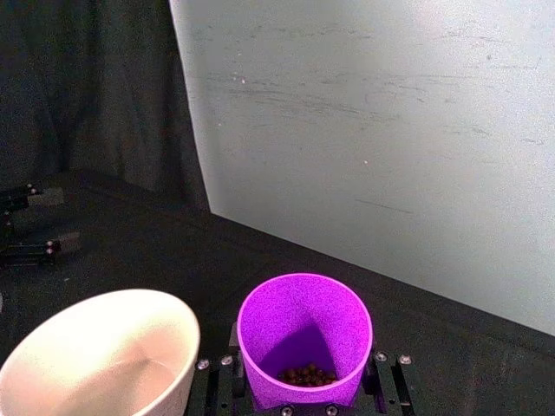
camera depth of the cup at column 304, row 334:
17 centimeters
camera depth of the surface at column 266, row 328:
16 centimeters
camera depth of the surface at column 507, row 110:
54 centimeters
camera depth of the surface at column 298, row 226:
90 centimeters
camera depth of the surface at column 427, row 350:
34 centimeters
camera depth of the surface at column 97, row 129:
85 centimeters
